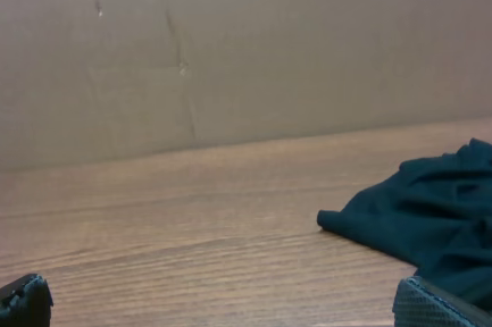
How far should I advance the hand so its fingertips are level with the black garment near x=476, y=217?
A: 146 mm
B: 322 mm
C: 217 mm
C
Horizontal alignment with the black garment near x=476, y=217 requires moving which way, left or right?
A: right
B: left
A
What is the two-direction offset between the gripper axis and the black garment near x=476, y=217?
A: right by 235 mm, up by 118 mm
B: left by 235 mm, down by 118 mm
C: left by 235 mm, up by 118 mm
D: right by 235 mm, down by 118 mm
D
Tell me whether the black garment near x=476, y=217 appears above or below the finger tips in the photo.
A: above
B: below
A
